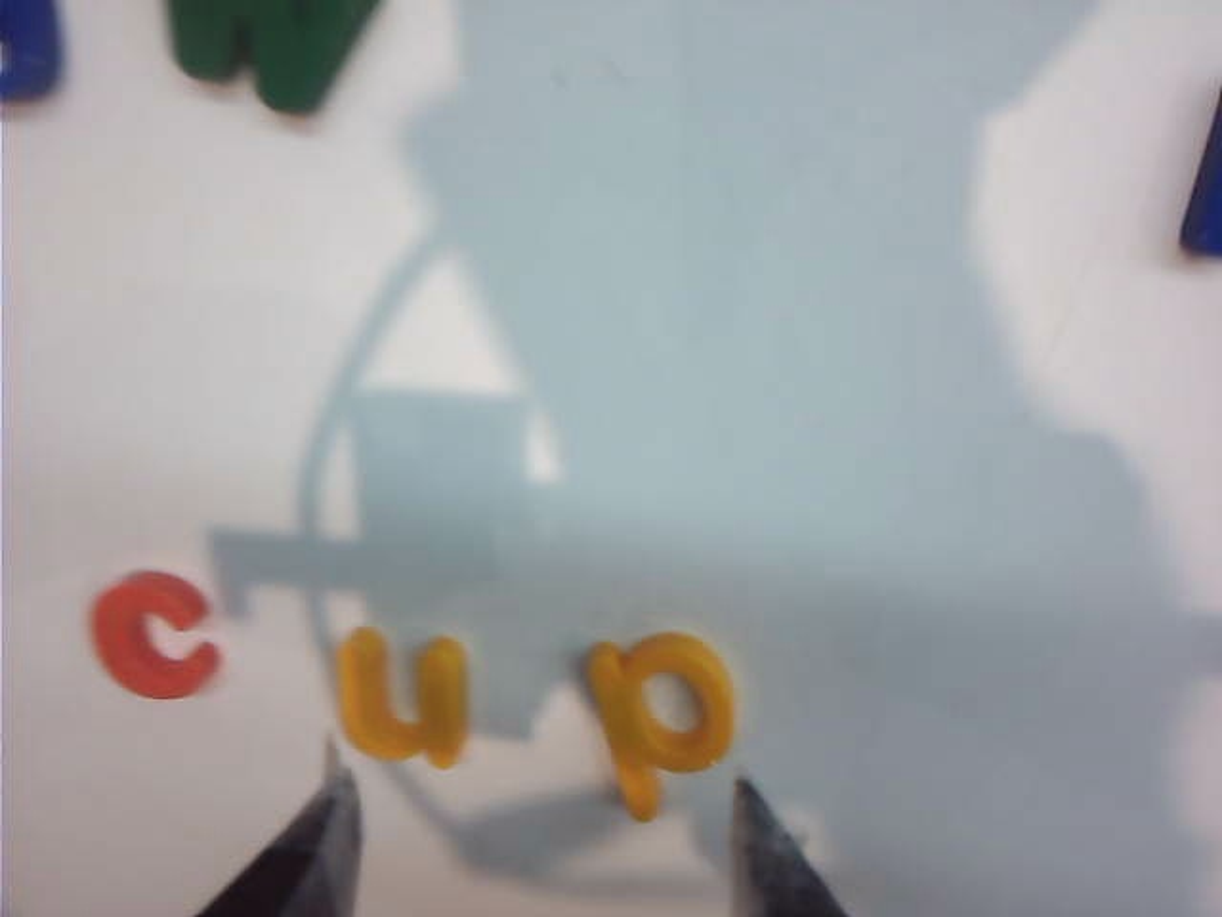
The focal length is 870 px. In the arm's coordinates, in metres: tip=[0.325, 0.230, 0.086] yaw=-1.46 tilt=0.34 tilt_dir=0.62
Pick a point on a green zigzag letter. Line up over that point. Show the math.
Green zigzag letter: pixel (294, 39)
Going straight down, the gripper lands at: (625, 602)
Gap right in the picture ≈ -0.046 m
Gap up in the picture ≈ 0.085 m
Picture right, in the arm's axes = (cos(yaw), sin(yaw)) = (cos(-1.46), sin(-1.46)) = (0.111, -0.994)
Picture up, in the arm's axes = (-sin(yaw), cos(yaw)) = (0.994, 0.111)
Move = gap right · picture right + gap up · picture up = -0.046 · (0.111, -0.994) + 0.085 · (0.994, 0.111) = (0.079, 0.055) m
Goal = tip + move = (0.325, 0.230) + (0.079, 0.055) = (0.404, 0.285) m
Length of the move = √(0.079² + 0.055²) = 0.096 m
Lined up already (within 0.02 m)? 0.096 ≥ 0.02, so no
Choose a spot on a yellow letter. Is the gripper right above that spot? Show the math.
Yellow letter: pixel (642, 744)
Going straight down, the gripper lands at: (625, 602)
Gap right in the picture ≈ 0.003 m
Gap up in the picture ≈ -0.025 m
Picture right, in the arm's axes = (cos(yaw), sin(yaw)) = (cos(-1.46), sin(-1.46)) = (0.111, -0.994)
Picture up, in the arm's axes = (-sin(yaw), cos(yaw)) = (0.994, 0.111)
Move = gap right · picture right + gap up · picture up = 0.003 · (0.111, -0.994) + (-0.025) · (0.994, 0.111) = (-0.025, -0.006) m
Goal = tip + move = (0.325, 0.230) + (-0.025, -0.006) = (0.300, 0.224) m
Length of the move = √((-0.025)² + (-0.006)²) = 0.026 m
Lined up (within 0.02 m)? 0.026 ≥ 0.02, so no
